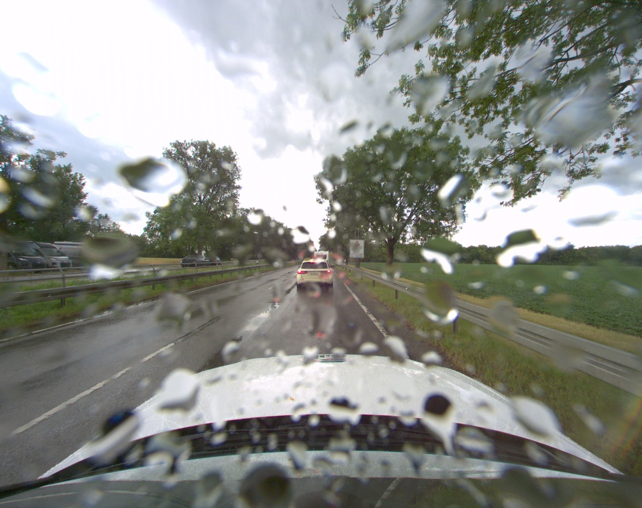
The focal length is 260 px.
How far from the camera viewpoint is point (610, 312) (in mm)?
11725

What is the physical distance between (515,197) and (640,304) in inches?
584

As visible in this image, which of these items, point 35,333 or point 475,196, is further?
point 475,196

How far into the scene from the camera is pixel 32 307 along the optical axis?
730 centimetres

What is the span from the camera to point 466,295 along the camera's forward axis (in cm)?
1810

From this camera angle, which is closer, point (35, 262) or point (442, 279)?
point (35, 262)

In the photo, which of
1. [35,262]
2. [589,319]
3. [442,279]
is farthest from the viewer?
[442,279]

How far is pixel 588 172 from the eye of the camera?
292 inches

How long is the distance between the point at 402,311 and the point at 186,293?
9.62 meters

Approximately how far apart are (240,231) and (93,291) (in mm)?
68786

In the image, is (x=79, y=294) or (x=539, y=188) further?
(x=539, y=188)

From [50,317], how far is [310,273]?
28.2 ft

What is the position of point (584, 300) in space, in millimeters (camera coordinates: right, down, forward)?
(15265, 2664, 15058)

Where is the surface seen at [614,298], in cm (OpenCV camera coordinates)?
(1928, 287, 1706)

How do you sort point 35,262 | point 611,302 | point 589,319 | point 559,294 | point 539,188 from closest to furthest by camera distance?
point 539,188, point 589,319, point 611,302, point 559,294, point 35,262

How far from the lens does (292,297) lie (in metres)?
10.1

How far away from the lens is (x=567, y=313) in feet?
41.0

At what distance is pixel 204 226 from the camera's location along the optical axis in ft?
149

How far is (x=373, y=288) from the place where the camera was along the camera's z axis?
454 inches

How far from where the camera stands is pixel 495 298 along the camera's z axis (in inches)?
685

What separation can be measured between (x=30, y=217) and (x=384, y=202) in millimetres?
25243

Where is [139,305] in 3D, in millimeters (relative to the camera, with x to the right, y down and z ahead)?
(-6127, 1707, 8715)

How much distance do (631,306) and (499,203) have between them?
12560mm
